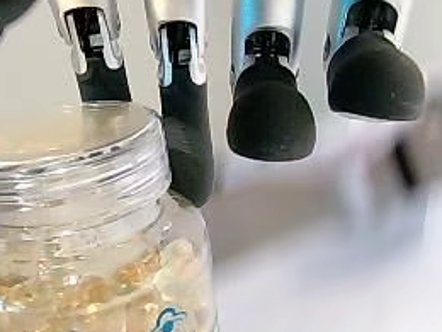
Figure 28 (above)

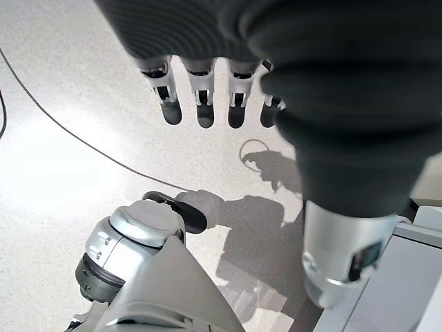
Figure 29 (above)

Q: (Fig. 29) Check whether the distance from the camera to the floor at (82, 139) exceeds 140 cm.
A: no
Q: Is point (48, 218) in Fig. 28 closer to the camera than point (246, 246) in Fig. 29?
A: yes
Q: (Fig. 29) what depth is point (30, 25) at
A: 55.6 cm
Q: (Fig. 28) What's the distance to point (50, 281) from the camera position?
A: 9.8 cm
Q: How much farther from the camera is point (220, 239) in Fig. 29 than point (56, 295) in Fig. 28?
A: 63.0 cm
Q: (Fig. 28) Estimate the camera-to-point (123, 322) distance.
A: 10.0 cm
